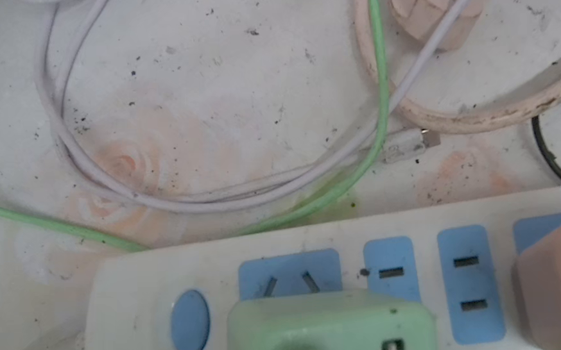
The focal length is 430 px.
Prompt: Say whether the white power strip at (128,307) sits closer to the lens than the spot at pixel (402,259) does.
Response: no

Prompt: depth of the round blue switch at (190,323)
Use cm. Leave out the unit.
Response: 14.8

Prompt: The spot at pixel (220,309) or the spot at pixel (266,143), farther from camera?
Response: spot at pixel (266,143)

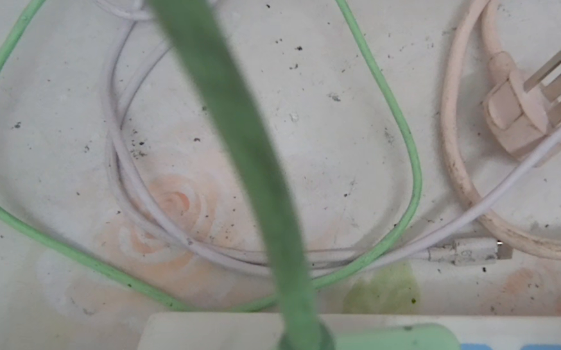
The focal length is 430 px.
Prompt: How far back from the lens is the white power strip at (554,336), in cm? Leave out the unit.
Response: 11.6

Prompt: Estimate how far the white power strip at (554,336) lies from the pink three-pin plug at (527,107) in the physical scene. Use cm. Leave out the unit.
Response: 7.9

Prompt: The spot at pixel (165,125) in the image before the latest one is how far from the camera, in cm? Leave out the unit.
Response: 20.9

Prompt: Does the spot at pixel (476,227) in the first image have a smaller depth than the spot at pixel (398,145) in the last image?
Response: yes

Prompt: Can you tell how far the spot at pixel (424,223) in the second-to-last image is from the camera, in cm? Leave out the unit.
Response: 13.6

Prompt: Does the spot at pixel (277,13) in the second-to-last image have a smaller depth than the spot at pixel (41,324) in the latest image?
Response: no

